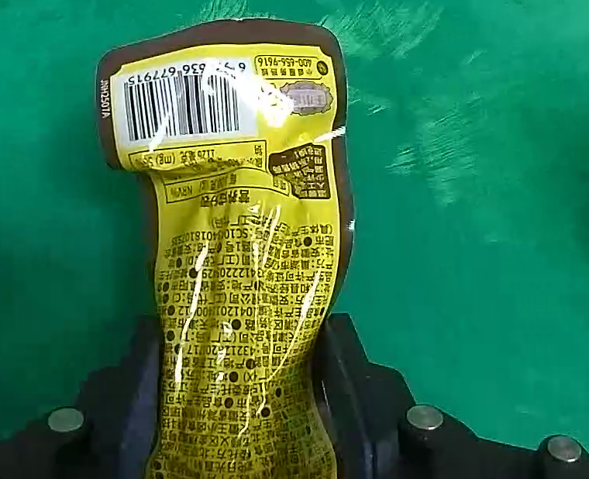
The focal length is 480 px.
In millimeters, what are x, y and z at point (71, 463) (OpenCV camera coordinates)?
(-35, 38, 67)

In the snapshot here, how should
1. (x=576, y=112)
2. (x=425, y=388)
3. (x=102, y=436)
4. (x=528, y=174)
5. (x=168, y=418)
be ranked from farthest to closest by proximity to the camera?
(x=576, y=112), (x=528, y=174), (x=425, y=388), (x=168, y=418), (x=102, y=436)

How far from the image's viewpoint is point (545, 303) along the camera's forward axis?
168mm

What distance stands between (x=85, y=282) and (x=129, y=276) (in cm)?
1.3

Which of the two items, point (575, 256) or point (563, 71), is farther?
point (563, 71)

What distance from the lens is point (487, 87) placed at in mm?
204

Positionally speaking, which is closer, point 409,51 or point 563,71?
point 409,51

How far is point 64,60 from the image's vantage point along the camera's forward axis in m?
0.158

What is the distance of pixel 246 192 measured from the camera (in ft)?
0.351

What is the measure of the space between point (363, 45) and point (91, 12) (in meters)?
0.117

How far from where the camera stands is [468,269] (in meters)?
0.164

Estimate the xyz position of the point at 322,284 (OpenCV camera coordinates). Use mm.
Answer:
(6, 10, 111)

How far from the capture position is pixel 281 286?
0.351 ft

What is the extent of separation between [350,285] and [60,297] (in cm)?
8.9

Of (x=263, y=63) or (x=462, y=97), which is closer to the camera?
(x=263, y=63)

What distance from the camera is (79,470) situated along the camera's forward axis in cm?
6.6

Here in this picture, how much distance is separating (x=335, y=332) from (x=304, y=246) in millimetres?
21

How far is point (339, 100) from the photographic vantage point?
0.116m

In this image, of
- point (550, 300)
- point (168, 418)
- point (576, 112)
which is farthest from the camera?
point (576, 112)

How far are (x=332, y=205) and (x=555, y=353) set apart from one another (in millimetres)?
115

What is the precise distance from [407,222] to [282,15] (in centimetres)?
10.3

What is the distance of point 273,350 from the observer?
10.4 centimetres

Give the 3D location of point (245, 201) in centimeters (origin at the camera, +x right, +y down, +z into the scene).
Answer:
(-1.1, -0.9, 10.7)
